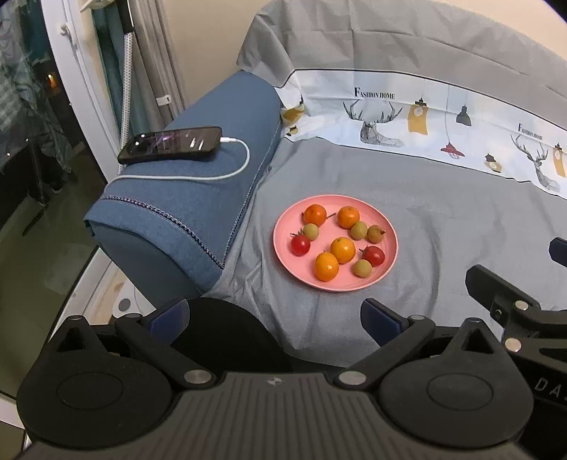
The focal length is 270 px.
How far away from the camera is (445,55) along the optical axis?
0.509 metres

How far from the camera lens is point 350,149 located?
621mm

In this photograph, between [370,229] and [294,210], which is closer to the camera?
[370,229]

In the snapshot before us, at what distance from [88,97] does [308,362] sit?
3.762ft

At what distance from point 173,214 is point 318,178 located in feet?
1.118

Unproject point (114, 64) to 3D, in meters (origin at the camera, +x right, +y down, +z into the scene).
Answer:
(-0.553, -0.584, 0.622)

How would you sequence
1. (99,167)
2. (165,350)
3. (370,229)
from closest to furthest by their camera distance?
(165,350) → (370,229) → (99,167)

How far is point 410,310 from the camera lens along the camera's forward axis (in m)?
0.332

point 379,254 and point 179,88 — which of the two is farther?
point 179,88

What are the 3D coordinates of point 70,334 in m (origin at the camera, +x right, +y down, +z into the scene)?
(-0.076, 0.036, 0.070)

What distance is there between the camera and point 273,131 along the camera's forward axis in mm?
622

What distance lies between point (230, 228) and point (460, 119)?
772 mm

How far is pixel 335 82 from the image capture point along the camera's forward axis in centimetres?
66.3

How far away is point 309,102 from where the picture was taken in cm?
71.0

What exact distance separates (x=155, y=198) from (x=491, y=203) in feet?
2.200

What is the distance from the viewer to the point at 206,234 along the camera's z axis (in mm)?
327

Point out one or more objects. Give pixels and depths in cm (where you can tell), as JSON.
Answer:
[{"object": "pink plate", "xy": [385, 269], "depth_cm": 36.9}, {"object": "printed white sheet band", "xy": [425, 124]}, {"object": "charging phone", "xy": [170, 144], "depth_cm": 35.6}]

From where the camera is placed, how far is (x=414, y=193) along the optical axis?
1.645 ft
